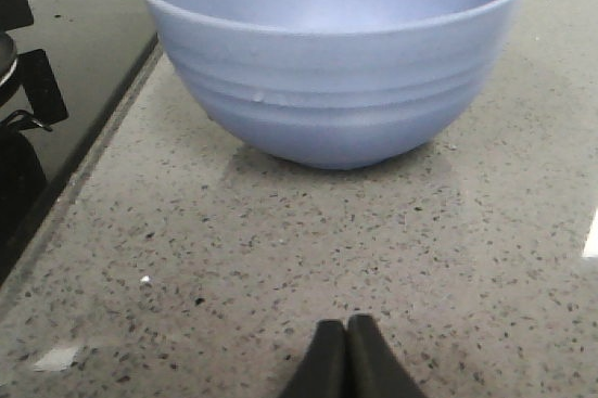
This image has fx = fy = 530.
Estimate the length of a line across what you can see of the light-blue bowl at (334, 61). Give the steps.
True size ≈ 11.5 cm
Edge pixels: (175, 66), (492, 66)
Size in pixels = 492 - 175 = 317 px
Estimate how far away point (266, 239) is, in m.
0.20
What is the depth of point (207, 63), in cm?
17.0
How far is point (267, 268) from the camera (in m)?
0.18
